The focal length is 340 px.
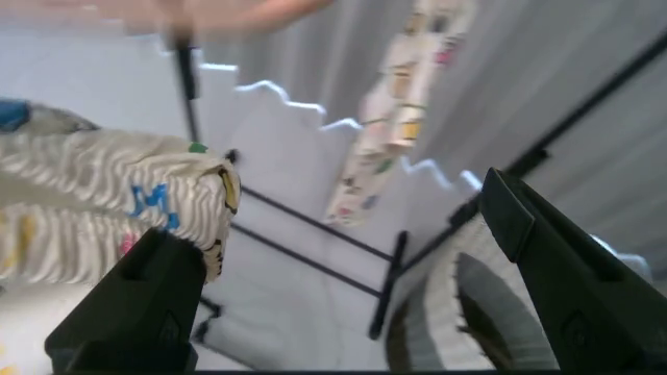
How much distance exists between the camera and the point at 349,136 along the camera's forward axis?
4.653 ft

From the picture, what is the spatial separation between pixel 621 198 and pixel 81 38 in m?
2.206

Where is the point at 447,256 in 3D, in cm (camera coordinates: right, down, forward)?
(26.3, 15.9, 74.8)

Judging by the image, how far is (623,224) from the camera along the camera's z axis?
1369mm

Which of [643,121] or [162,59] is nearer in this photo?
[643,121]

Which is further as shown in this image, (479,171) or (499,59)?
(479,171)

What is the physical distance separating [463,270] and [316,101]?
867 mm

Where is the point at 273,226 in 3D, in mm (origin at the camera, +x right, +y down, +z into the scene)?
(-188, 138, 1132)

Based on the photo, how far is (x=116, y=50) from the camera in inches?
53.07

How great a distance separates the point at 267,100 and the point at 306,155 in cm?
31.2

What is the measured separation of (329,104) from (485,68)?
1.949 ft

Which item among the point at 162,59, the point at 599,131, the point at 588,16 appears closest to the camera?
the point at 588,16

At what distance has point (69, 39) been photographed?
1316 mm

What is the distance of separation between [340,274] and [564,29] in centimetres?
95.4

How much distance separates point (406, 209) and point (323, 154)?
1.280 ft

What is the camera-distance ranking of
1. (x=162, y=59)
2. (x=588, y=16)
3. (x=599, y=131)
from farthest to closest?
(x=162, y=59)
(x=599, y=131)
(x=588, y=16)

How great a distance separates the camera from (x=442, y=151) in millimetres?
1386

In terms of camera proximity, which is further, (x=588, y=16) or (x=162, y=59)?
(x=162, y=59)

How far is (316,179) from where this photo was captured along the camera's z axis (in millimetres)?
1269

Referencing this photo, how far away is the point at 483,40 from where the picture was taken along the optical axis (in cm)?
99.0

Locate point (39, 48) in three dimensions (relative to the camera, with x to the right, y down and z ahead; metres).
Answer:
(-1.098, -0.517, 1.259)

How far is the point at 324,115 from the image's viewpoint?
1.424 meters

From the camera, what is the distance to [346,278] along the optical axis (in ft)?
3.611
